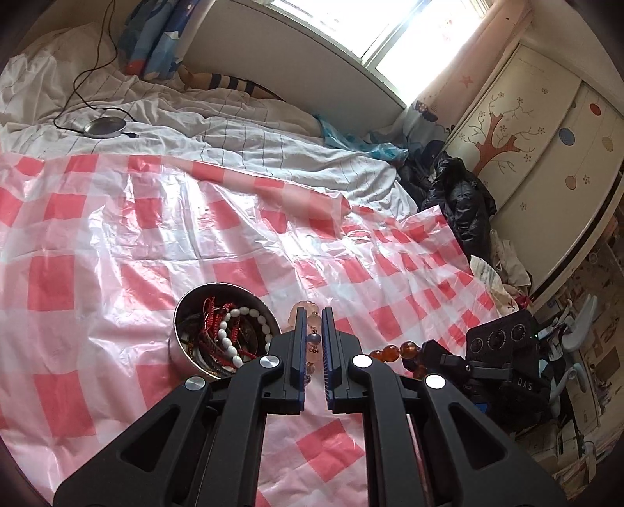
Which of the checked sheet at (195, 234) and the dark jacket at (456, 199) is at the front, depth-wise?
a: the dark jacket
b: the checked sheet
b: the checked sheet
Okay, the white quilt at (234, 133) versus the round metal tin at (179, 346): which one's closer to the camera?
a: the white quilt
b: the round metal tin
b: the round metal tin
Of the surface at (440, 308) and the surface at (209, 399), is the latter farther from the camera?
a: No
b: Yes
a: No
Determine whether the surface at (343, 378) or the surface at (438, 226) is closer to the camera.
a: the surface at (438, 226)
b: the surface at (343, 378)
b: the surface at (343, 378)
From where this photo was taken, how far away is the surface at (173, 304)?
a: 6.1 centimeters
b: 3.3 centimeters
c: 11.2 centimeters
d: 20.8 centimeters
d: 20.8 centimeters
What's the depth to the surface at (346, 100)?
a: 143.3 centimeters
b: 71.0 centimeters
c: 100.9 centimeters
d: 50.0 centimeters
c: 100.9 centimeters
